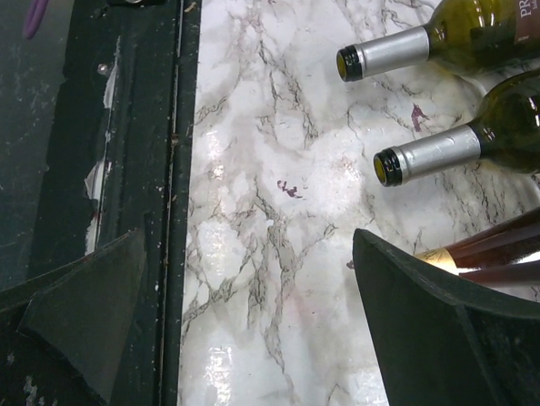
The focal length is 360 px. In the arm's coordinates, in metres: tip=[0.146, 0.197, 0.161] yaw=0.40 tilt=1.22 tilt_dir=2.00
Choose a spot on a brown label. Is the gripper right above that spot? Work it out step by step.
Brown label: pixel (532, 1)
Spot straight below the gripper: (272, 279)
Offset right in the image ≈ 0.198 m
Offset up in the image ≈ 0.182 m
Image right, in the arm's axes = (cos(yaw), sin(yaw)) = (cos(0.40), sin(0.40)) = (0.921, 0.389)
Image up, in the arm's axes = (-sin(yaw), cos(yaw)) = (-0.389, 0.921)
Move = offset right · image right + offset up · image up = 0.198 · (0.921, 0.389) + 0.182 · (-0.389, 0.921) = (0.112, 0.245) m
New position = tip + move = (0.146, 0.197) + (0.112, 0.245) = (0.258, 0.442) m
Length of the move = √(0.112² + 0.245²) = 0.269 m
Lined up (within 0.02 m)? 0.269 ≥ 0.02, so no
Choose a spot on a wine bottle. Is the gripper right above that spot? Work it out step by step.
Wine bottle: pixel (489, 25)
Spot straight below the gripper: (272, 279)
Offset right in the image ≈ 0.173 m
Offset up in the image ≈ 0.175 m
Image right, in the arm's axes = (cos(yaw), sin(yaw)) = (cos(0.40), sin(0.40)) = (0.921, 0.389)
Image up, in the arm's axes = (-sin(yaw), cos(yaw)) = (-0.389, 0.921)
Move = offset right · image right + offset up · image up = 0.173 · (0.921, 0.389) + 0.175 · (-0.389, 0.921) = (0.091, 0.228) m
New position = tip + move = (0.146, 0.197) + (0.091, 0.228) = (0.237, 0.425) m
Length of the move = √(0.091² + 0.228²) = 0.245 m
Lined up (within 0.02 m)? 0.245 ≥ 0.02, so no
